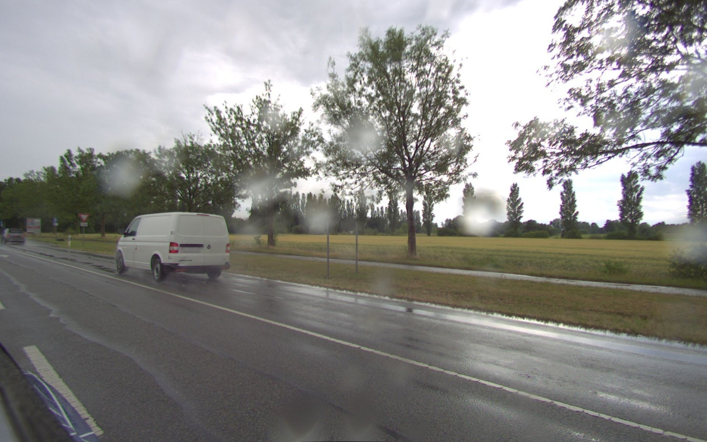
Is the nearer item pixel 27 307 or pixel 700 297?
pixel 27 307

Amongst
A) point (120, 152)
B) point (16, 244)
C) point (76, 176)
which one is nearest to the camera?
point (16, 244)

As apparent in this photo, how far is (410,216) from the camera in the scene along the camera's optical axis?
2023cm

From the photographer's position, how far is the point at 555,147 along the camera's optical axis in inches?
543

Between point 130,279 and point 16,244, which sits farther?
point 16,244

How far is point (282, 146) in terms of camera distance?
88.7ft

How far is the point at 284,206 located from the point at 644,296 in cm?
2422

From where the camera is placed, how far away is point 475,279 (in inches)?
472

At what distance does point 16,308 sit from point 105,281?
3.80m

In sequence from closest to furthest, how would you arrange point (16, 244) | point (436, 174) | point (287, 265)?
1. point (287, 265)
2. point (436, 174)
3. point (16, 244)

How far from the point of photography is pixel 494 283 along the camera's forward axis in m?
11.3

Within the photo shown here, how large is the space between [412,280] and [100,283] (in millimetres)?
9138

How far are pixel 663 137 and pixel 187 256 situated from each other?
1535cm

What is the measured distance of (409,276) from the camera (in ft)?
42.7

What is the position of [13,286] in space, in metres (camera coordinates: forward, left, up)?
(9.14, 8.31, -1.62)

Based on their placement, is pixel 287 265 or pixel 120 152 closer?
pixel 287 265

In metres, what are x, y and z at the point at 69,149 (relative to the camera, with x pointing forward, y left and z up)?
(53.19, 40.29, 9.83)

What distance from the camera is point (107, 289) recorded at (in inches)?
350

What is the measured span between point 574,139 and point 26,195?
89.4 m

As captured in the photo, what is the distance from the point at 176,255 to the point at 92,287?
2.13 meters

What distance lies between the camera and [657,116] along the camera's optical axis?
12161mm

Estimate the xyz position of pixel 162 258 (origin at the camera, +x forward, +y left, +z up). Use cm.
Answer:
(982, 495, -101)

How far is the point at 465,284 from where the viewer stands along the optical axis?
11.3 metres
